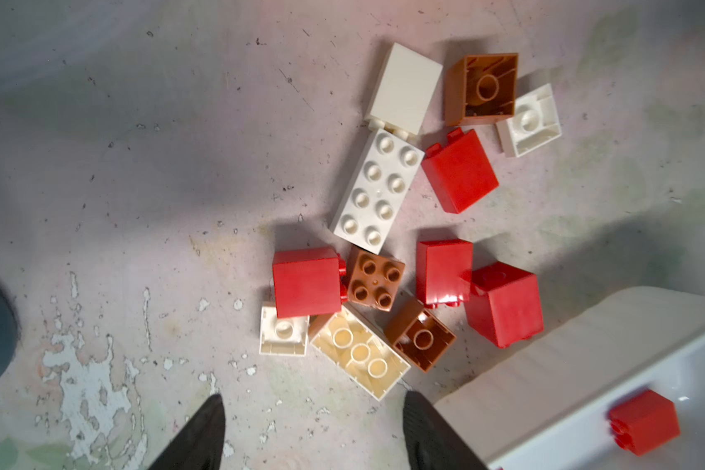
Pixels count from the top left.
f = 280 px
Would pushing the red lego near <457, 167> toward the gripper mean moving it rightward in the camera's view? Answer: No.
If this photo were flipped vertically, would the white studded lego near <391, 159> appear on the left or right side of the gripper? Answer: Right.
